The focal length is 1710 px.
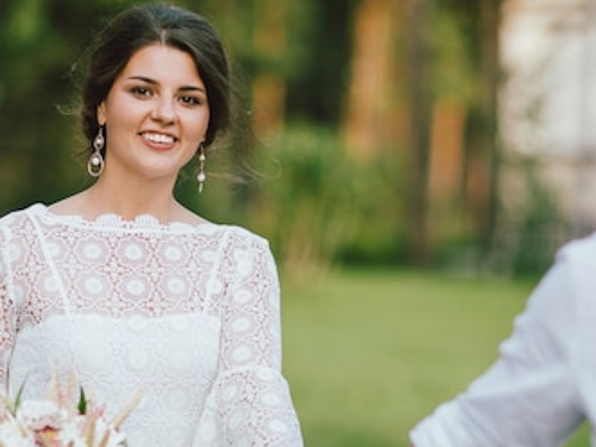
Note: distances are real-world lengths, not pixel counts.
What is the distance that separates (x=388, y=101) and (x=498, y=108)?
18331mm

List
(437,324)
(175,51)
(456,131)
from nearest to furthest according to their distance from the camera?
(175,51)
(437,324)
(456,131)

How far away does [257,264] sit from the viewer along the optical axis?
3603 mm

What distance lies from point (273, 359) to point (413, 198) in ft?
97.6

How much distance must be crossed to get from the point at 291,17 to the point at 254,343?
35486mm

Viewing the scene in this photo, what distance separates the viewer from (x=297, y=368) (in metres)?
13.5

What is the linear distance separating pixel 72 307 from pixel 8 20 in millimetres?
28057

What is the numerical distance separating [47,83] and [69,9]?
3.15m

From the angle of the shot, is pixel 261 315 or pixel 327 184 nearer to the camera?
pixel 261 315

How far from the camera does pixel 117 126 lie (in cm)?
359

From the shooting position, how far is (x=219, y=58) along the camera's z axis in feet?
12.1

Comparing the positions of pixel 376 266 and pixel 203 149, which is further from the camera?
pixel 376 266

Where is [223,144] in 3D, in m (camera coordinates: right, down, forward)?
(-0.17, -0.18, 3.87)

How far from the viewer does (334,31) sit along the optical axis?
48541mm

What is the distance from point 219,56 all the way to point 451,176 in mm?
48825

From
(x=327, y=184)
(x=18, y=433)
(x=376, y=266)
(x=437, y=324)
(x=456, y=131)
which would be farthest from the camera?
(x=456, y=131)

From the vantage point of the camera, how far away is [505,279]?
26.1m

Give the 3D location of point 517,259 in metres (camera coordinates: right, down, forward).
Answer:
(3.31, 0.54, 25.95)

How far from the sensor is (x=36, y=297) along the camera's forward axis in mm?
3430

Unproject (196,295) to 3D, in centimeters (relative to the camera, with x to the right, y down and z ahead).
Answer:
(-21, 15, 352)

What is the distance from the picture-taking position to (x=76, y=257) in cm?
352

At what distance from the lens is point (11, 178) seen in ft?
125

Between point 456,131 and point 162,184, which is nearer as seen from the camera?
point 162,184
